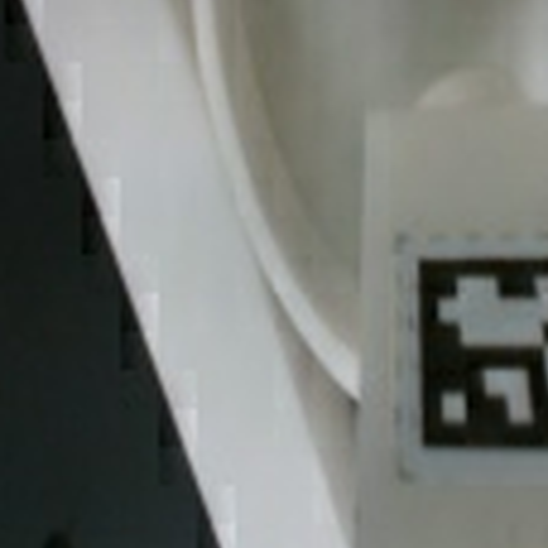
**how far is pixel (545, 396) from pixel (286, 358) in real life
A. 3.5 inches
B. 0.8 inches
C. 1.3 inches
D. 2.1 inches**
D. 2.1 inches

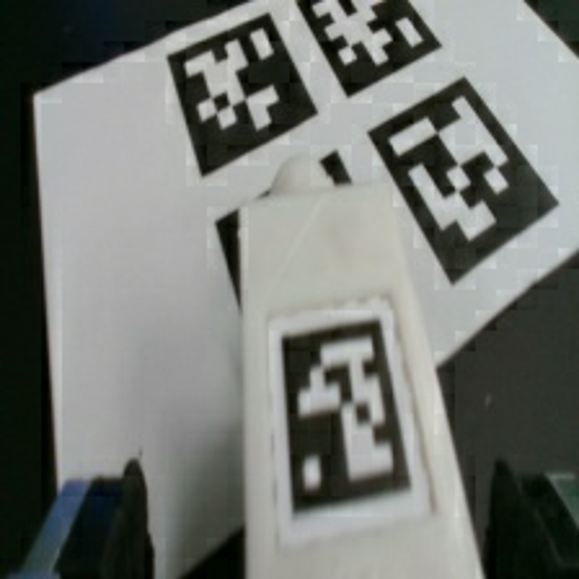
**how far is pixel (65, 109) from pixel (254, 241) in real life
A. 9.1 inches
B. 4.6 inches**
B. 4.6 inches

